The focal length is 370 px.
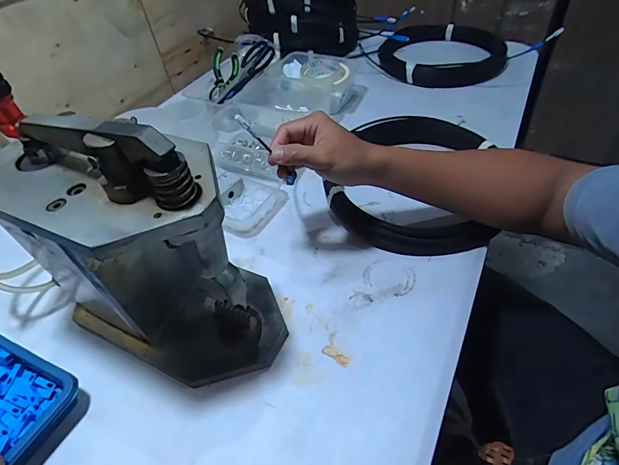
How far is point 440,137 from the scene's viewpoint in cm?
64.6

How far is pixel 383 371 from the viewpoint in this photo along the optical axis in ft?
1.303

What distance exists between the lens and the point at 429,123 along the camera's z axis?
25.08 inches

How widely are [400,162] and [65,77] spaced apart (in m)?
0.737

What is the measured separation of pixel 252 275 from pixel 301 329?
9.8 cm

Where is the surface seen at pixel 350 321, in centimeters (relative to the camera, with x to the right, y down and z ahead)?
(4.8, 10.6, 44.1)

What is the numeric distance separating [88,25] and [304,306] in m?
0.776

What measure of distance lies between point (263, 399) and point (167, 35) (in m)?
0.965

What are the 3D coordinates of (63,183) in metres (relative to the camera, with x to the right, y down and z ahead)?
(-0.208, -0.041, 0.314)

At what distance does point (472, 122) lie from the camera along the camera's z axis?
70.8 cm

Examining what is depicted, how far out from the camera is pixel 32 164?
339 millimetres

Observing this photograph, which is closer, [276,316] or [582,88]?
[276,316]

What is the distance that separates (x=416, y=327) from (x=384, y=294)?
5.8 cm

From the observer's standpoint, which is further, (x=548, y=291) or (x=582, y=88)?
(x=548, y=291)

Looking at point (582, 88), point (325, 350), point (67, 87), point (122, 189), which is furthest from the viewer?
point (582, 88)

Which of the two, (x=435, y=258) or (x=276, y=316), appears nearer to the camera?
(x=276, y=316)

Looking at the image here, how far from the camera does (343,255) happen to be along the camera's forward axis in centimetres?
51.5

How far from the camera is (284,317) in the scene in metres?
0.456

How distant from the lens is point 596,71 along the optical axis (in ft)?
3.500

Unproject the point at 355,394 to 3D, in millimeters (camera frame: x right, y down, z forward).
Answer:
(48, 168, 385)

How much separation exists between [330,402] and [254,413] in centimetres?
7.8

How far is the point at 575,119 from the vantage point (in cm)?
126.8

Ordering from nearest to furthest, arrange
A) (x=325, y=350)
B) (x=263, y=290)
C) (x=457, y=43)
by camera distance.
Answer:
(x=325, y=350), (x=263, y=290), (x=457, y=43)
